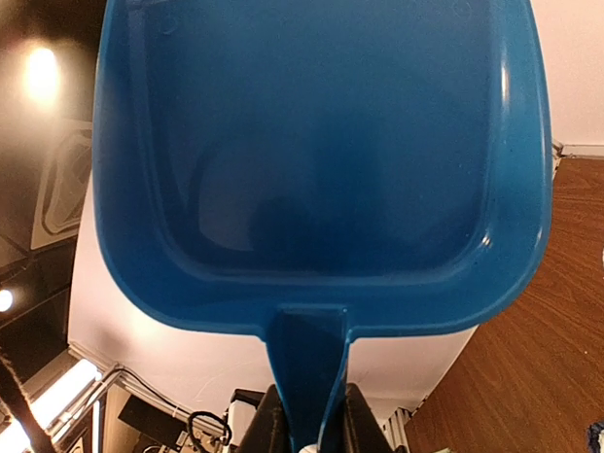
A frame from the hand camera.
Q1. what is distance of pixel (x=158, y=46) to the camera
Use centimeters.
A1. 8.7 cm

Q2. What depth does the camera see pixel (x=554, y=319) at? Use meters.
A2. 0.399 m

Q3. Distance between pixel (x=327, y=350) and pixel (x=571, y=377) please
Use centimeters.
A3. 47.2 cm

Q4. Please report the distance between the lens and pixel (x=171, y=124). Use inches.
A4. 3.6 in

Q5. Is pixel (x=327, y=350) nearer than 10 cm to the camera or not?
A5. Yep

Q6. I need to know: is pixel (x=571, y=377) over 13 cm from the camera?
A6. Yep

